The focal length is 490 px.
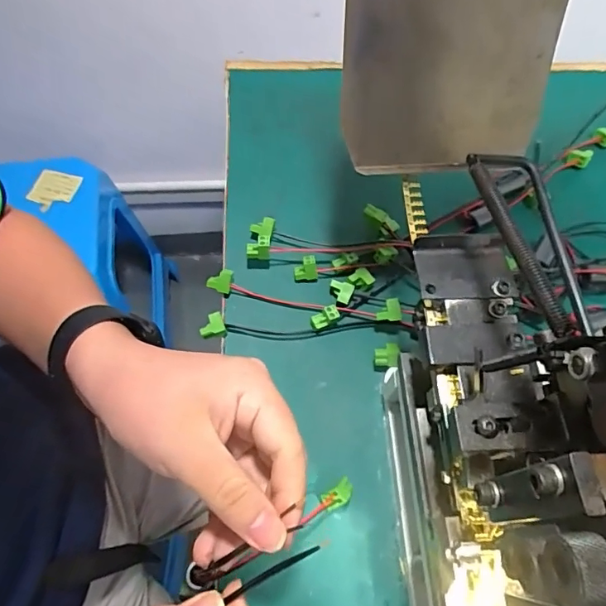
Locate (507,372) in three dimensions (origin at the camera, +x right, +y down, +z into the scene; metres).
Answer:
(0.098, 0.034, 0.235)

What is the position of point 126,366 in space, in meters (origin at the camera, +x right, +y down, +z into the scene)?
(-0.093, 0.033, 0.257)

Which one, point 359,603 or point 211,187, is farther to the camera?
point 211,187

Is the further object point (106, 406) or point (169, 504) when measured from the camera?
point (169, 504)

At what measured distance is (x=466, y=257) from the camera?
0.862 feet

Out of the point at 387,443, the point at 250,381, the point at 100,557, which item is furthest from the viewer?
the point at 100,557

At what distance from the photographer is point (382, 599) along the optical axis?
29.4 cm

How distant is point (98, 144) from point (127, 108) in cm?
9.4

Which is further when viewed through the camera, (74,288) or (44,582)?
(44,582)

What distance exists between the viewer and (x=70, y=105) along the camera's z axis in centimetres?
88.9

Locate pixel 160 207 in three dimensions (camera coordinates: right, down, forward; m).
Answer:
(-0.311, -0.208, 1.066)

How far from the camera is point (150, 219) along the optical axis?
1.093 metres

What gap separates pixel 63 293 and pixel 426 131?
25.6 centimetres

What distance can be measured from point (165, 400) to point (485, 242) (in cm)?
18.6

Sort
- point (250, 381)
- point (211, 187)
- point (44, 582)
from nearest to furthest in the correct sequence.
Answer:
point (250, 381) → point (44, 582) → point (211, 187)

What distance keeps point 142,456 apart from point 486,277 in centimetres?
19.5

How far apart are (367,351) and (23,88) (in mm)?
838

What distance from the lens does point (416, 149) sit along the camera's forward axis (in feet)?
0.947

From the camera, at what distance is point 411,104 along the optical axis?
0.283 meters

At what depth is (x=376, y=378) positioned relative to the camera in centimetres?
35.2

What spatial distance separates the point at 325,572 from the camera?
11.72 inches

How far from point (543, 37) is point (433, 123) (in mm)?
71

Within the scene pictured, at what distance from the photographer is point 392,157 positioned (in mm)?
288
